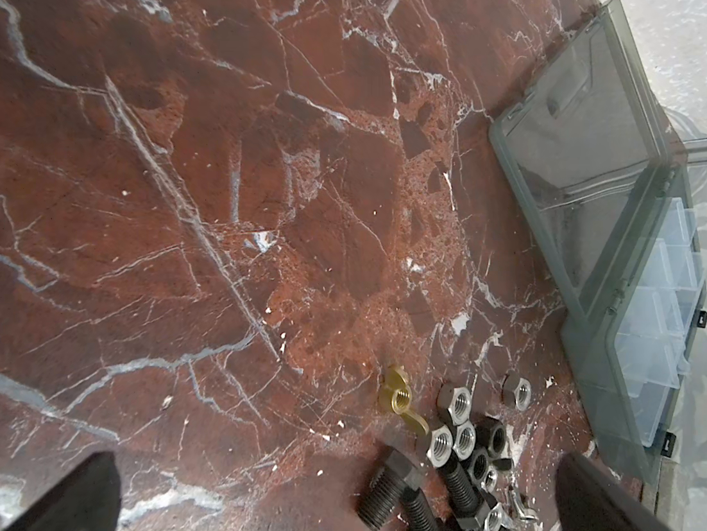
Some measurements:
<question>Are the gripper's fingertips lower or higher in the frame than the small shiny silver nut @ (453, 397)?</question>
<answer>Lower.</answer>
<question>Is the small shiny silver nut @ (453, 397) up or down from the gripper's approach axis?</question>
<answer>Down.</answer>
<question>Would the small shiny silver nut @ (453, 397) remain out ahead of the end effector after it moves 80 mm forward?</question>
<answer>Yes.</answer>
